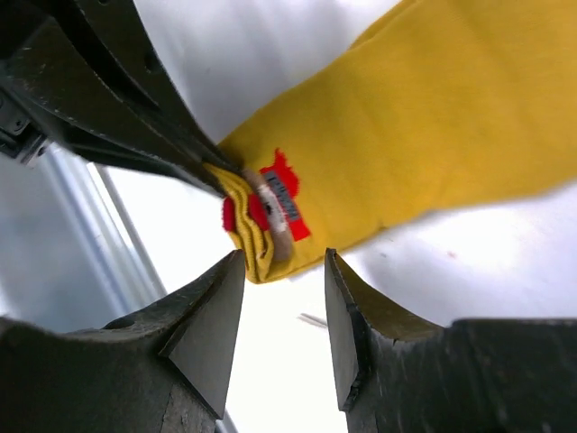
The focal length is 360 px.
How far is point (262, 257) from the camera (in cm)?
19.3
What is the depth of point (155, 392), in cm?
6.1
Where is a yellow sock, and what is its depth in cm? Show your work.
Location: (445, 110)
Endpoints: (373, 25), (433, 208)
Size in the image = √((433 − 373)² + (208 − 25)²) = 193 px
Actual size ≈ 7.7 cm
Distance = focal length × actual size ÷ size in the image = 360 × 7.7 ÷ 193 = 14.4 cm
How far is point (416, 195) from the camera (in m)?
0.146
